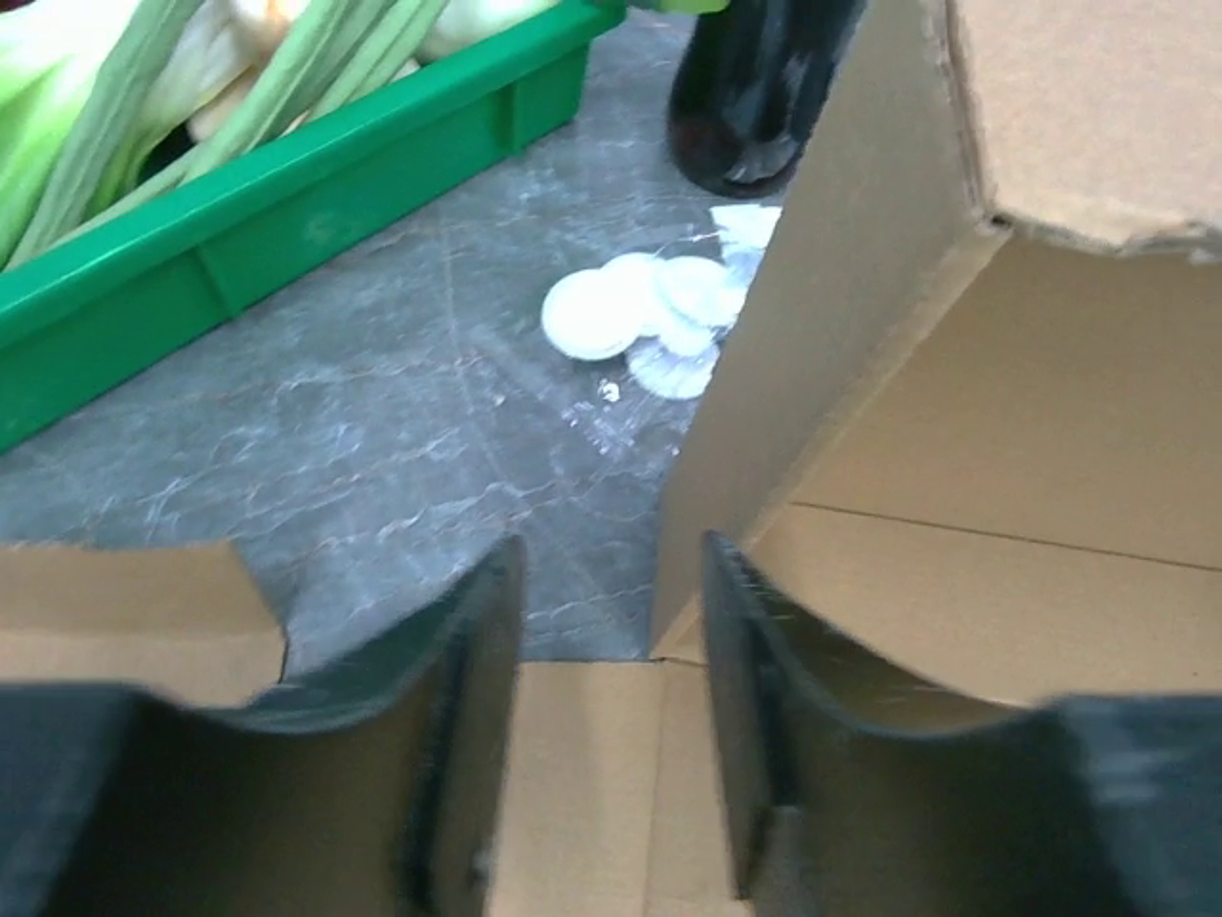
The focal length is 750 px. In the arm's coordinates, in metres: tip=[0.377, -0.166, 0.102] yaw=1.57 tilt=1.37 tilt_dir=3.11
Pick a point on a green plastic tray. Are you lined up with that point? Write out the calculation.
Green plastic tray: pixel (111, 300)
Going straight down, the gripper lands at: (578, 665)
Error right in the picture: about -0.139 m
Error up in the picture: about 0.089 m
Picture right, in the arm's axes = (cos(yaw), sin(yaw)) = (cos(1.57), sin(1.57)) = (0.001, 1.000)
Picture up, in the arm's axes = (-sin(yaw), cos(yaw)) = (-1.000, 0.001)
Move = error right * picture right + error up * picture up = -0.139 * (0.001, 1.000) + 0.089 * (-1.000, 0.001) = (-0.089, -0.139) m
New position = tip + move = (0.377, -0.166) + (-0.089, -0.139) = (0.288, -0.305) m
Length of the move = sqrt((-0.089)^2 + (-0.139)^2) = 0.165 m
Lined up (within 0.02 m)? 0.165 >= 0.02, so no
